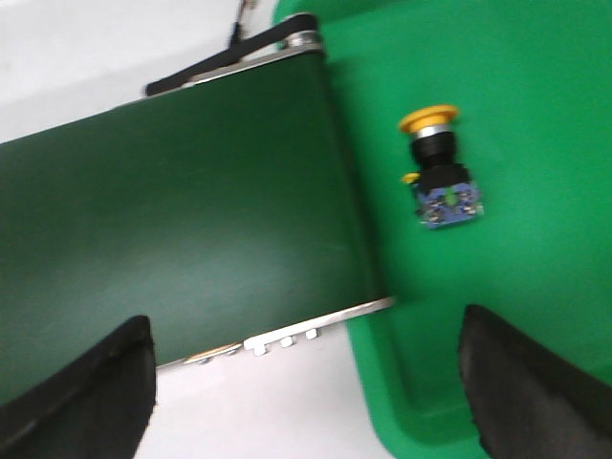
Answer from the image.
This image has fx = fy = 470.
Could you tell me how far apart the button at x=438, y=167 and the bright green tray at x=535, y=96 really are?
10.3 centimeters.
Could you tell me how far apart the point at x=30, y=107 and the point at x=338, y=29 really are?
24.3 centimeters.
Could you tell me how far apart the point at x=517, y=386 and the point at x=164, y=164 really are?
23.0 centimeters.
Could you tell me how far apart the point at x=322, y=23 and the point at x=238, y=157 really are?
14.9 centimeters.
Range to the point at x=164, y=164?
27.4 centimeters.
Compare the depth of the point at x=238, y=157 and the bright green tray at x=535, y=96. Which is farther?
The bright green tray at x=535, y=96.
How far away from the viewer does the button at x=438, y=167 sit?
29.9 centimeters.
